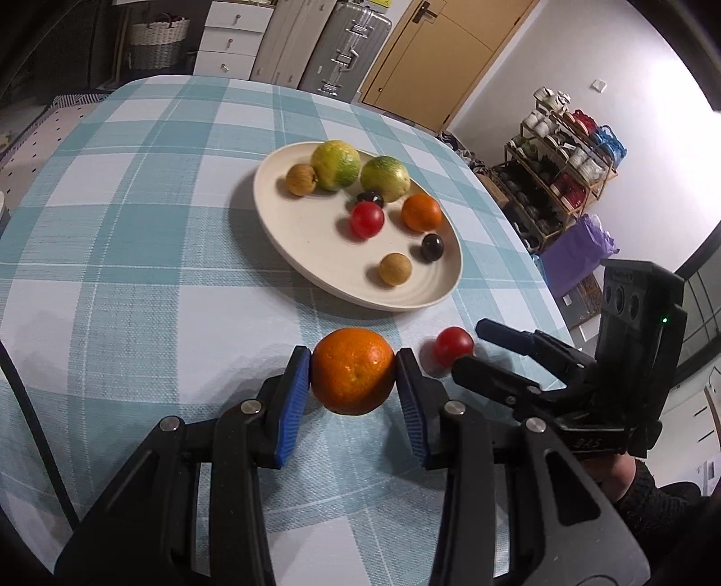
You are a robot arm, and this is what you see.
the red tomato at pixel [366, 216]_width (inches)	1.1
the large orange at pixel [351, 367] depth (from camera) (inches)	4.3
farther from viewpoint the teal-and-white plaid cloth vs the red tomato at pixel [366, 216]	red tomato
Euclidean the cream plate at pixel [309, 228]–the teal-and-white plaid cloth at pixel [148, 298] (inches)	5.2
